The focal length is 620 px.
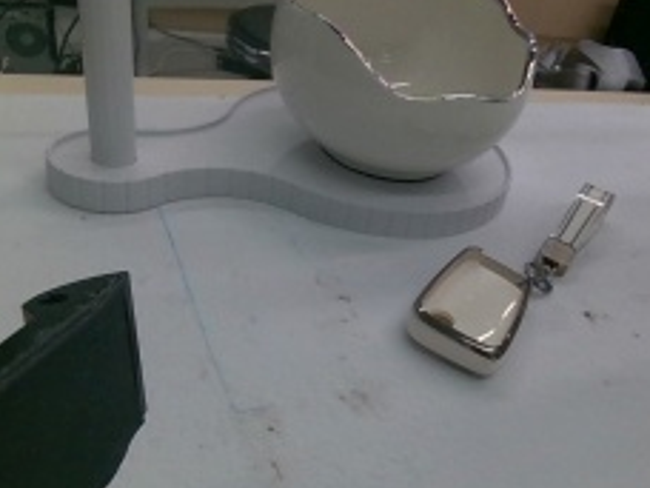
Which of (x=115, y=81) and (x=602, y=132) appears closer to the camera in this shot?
(x=115, y=81)

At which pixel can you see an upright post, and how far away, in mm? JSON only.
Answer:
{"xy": [106, 38], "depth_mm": 266}

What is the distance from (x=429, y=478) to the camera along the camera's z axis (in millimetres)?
192

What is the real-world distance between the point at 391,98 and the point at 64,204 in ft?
0.506

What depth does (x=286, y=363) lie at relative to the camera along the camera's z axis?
0.736 ft

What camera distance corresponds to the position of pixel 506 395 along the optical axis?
0.226 meters

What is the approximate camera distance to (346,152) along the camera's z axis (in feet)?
1.013

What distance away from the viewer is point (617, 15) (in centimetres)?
314.7

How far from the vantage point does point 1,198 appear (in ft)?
0.937

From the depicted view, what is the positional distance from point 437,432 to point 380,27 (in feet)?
0.793

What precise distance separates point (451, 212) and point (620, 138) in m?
0.253

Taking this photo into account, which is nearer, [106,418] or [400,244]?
[106,418]

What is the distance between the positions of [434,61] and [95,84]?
0.625 ft

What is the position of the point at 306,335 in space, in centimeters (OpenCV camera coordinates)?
(-0.7, 3.5, 23.8)

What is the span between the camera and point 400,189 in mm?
320

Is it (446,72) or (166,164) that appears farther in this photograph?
(446,72)

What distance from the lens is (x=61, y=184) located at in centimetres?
28.6

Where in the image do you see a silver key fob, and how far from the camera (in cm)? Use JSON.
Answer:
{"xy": [471, 309], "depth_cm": 24.3}

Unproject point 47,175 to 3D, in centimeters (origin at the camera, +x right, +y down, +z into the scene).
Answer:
(-12.6, -3.1, 29.5)
